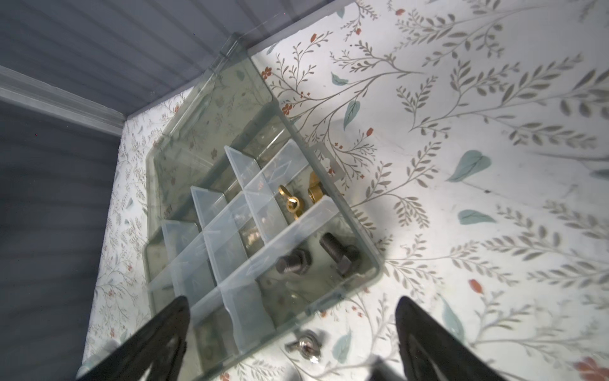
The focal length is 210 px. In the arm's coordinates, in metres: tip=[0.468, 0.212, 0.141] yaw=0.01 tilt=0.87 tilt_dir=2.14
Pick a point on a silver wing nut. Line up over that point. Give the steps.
Silver wing nut: pixel (305, 346)
Spot straight below the gripper: (369, 275)
Offset right in the picture ≈ -0.068 m
Offset up in the picture ≈ -0.068 m
Picture right, in the arm's axes = (cos(yaw), sin(yaw)) = (cos(0.01), sin(0.01)) = (1.000, 0.010)
Picture up, in the arm's axes = (-sin(yaw), cos(yaw)) = (-0.010, 1.000)
Move = offset right × picture right + offset up × picture up = -0.068 × (1.000, 0.010) + (-0.068) × (-0.010, 1.000) = (-0.067, -0.069) m
New position = tip + move = (0.468, 0.212) + (-0.067, -0.069) = (0.401, 0.143) m
Distance to move = √((-0.067)² + (-0.069)²) = 0.096 m
Lined up to begin with (within 0.02 m)? 0.096 ≥ 0.02, so no
